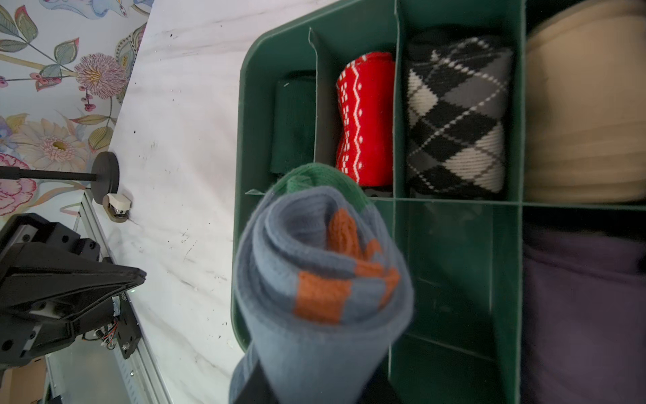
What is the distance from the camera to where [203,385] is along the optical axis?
1.075 feet

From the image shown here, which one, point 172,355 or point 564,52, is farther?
point 172,355

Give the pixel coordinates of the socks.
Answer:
(322, 280)

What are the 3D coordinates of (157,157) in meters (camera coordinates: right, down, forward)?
(-0.289, -0.059, 0.415)

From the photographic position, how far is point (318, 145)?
16.9cm

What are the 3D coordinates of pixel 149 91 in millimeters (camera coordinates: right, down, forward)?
(-324, -183, 441)

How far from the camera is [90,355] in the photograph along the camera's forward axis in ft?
1.757

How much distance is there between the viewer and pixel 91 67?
0.482 meters

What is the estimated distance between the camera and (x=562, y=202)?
0.106 meters

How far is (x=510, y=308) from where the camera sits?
0.394 feet

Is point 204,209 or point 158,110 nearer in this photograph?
point 204,209

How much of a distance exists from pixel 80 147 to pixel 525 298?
81.0 cm

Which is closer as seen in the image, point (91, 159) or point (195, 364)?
point (195, 364)

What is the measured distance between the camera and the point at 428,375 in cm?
16.1

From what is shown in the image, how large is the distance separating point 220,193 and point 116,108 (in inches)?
17.99

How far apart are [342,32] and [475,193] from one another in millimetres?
131

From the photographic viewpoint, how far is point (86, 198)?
58.7 centimetres

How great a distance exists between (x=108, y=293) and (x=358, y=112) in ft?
0.837
